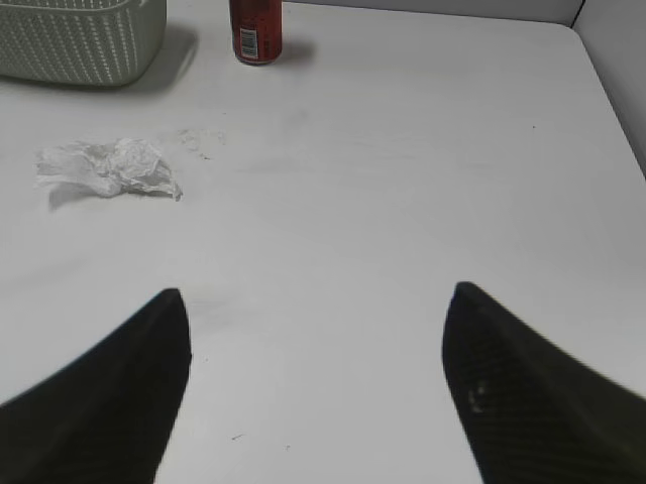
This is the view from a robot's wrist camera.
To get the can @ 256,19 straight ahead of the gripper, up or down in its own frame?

Up.

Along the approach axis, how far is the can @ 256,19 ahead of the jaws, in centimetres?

43.9 centimetres.

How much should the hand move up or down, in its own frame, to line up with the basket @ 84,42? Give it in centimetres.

Up by 3.5 centimetres.

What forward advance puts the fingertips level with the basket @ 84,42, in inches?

15.2 inches.

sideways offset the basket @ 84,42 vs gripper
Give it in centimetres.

Left by 20.6 centimetres.

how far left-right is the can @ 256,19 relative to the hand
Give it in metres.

Left by 0.055 metres.

